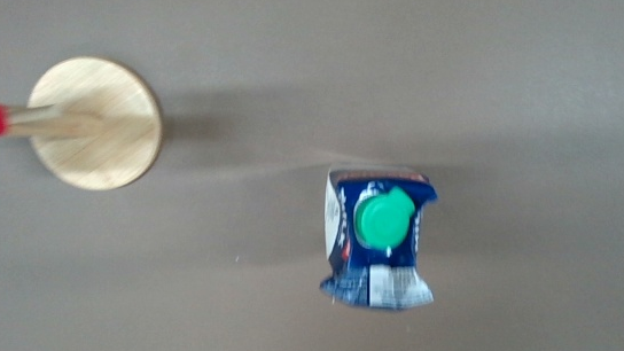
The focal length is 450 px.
- 5 cm of clearance, enough for the wooden stand?
- no
